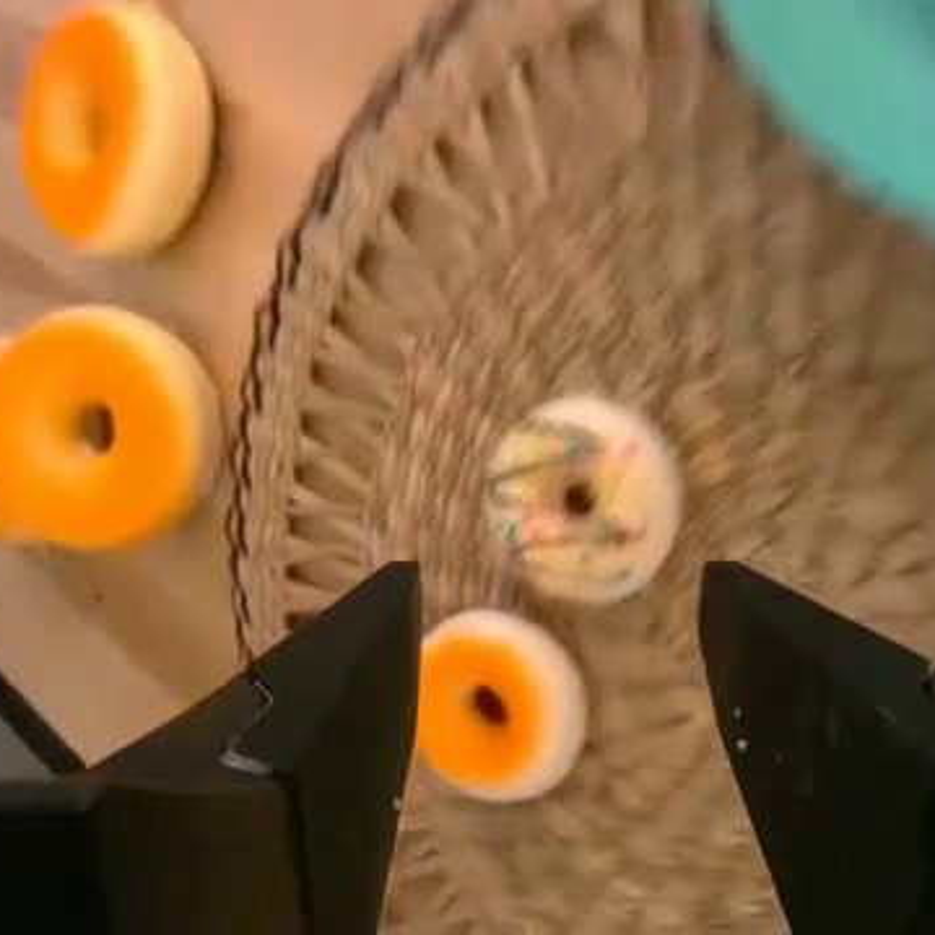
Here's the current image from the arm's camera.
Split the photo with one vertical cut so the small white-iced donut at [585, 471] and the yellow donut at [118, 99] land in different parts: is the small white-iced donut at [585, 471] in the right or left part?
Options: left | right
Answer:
right
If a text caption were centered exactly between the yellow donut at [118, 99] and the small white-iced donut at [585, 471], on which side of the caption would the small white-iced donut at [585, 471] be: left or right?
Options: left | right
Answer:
right
